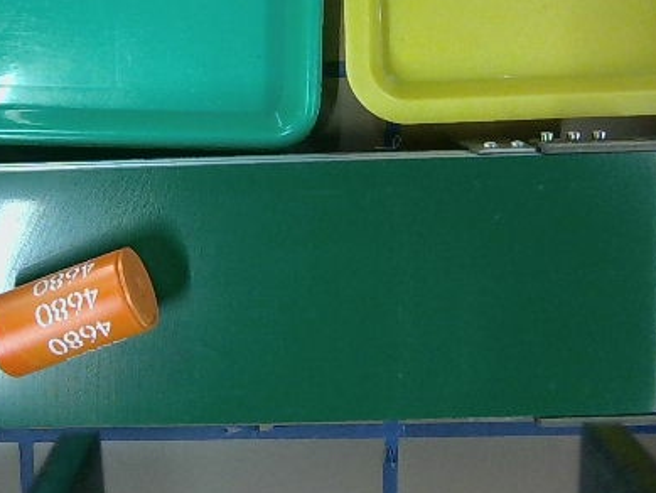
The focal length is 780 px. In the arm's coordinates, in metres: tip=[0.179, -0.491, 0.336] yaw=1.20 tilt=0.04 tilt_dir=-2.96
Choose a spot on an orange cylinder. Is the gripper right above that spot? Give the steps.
Orange cylinder: pixel (93, 304)
Where the gripper would land: (312, 229)
Gap right in the picture ~ -0.115 m
Gap up in the picture ~ -0.033 m
Picture right, in the arm's axes = (cos(yaw), sin(yaw)) = (cos(1.20), sin(1.20)) = (0.362, 0.932)
Picture up, in the arm's axes = (-sin(yaw), cos(yaw)) = (-0.932, 0.362)
Move = gap right * picture right + gap up * picture up = -0.115 * (0.362, 0.932) + (-0.033) * (-0.932, 0.362) = (-0.011, -0.119) m
Goal = tip + move = (0.179, -0.491) + (-0.011, -0.119) = (0.168, -0.610) m
Length of the move = sqrt((-0.011)**2 + (-0.119)**2) = 0.120 m
Lined up (within 0.02 m)? 0.120 >= 0.02, so no
